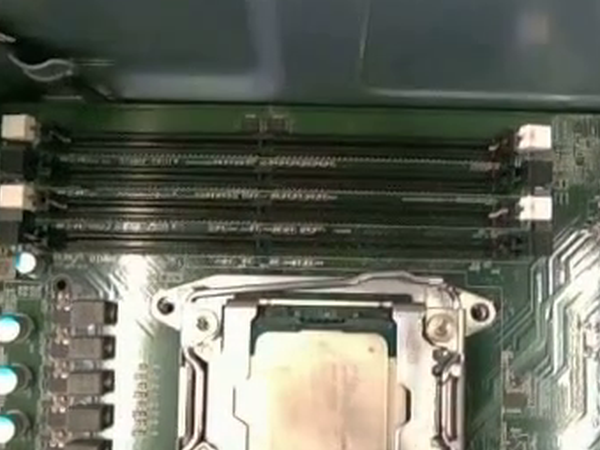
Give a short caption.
Motherboard with CPU and memory slots
how far away is the point at (422,375) from the camera in this shot
Roughly 19.9 cm
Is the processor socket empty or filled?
Filled
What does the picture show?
A green circuit board with a metal-framed processor socket holding a chip, and a row of long dark memory slots above it.
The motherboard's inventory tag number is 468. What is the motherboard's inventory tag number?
The motherboard's inventory tag number is 468.
